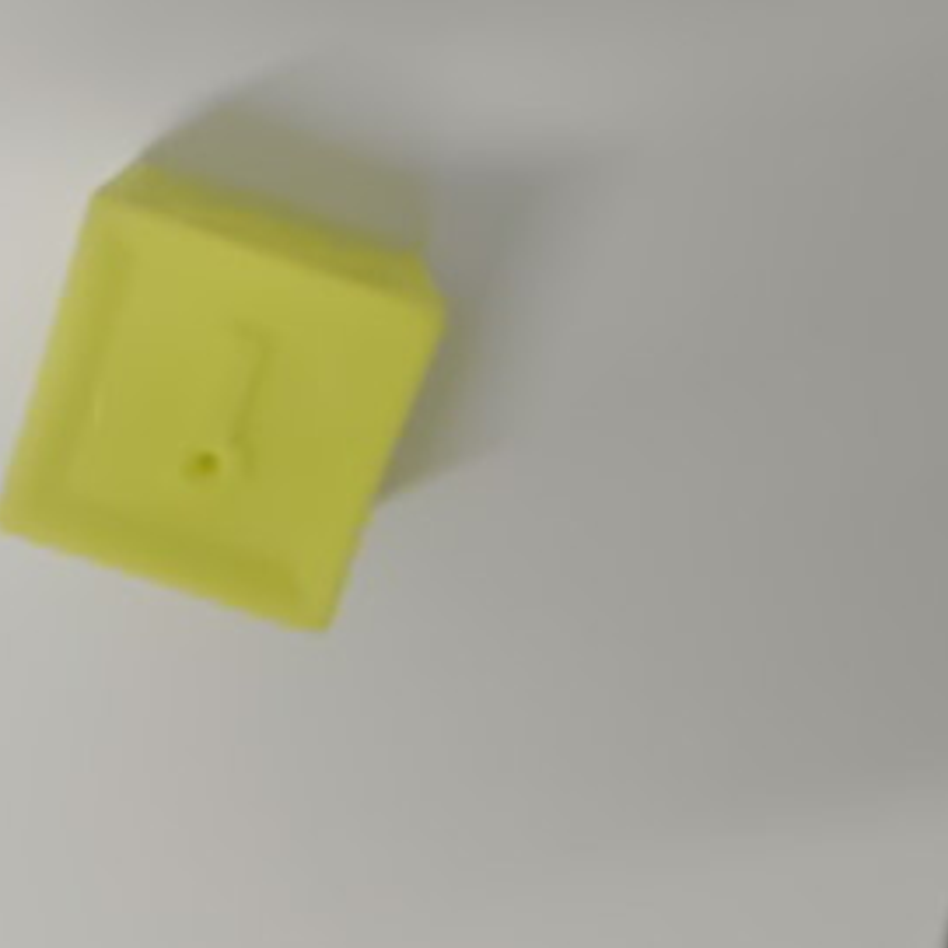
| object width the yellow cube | 5.2 cm |
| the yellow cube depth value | 25.8 cm |
